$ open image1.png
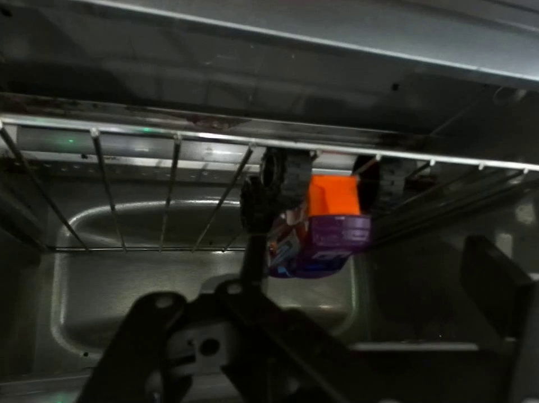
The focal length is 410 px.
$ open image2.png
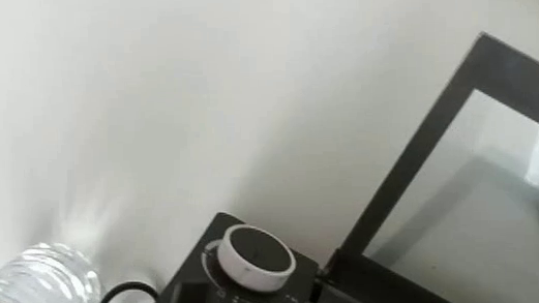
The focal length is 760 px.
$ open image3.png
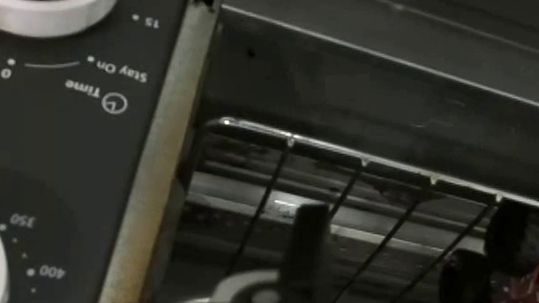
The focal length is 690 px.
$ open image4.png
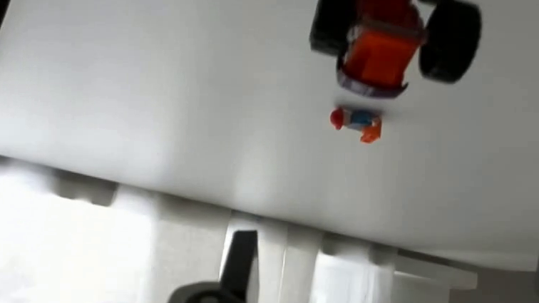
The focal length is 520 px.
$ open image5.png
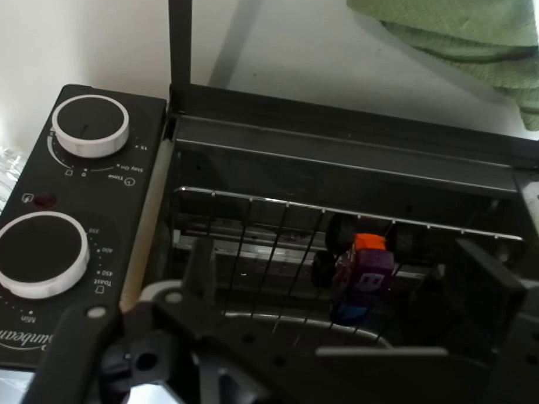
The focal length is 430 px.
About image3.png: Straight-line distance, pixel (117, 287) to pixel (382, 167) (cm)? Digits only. 8.8
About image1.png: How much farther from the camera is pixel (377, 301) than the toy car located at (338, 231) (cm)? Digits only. 19.4
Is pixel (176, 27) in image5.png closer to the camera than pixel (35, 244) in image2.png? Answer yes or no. yes
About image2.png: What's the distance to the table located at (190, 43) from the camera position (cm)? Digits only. 47.3
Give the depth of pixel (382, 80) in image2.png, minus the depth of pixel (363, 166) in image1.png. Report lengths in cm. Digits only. 30.0
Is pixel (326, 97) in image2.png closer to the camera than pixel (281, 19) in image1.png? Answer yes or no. no
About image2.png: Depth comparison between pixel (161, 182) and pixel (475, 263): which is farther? pixel (161, 182)
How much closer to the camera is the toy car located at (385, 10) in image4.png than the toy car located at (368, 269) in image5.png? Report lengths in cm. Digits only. 10.2
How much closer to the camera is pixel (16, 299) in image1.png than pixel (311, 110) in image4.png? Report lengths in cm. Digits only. 12.9
